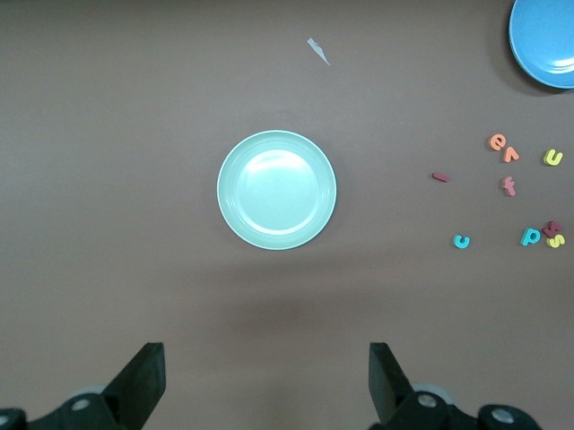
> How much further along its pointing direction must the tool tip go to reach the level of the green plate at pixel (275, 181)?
Around 43.8 cm.
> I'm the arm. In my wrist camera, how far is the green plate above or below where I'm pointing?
Up 8.8 cm.
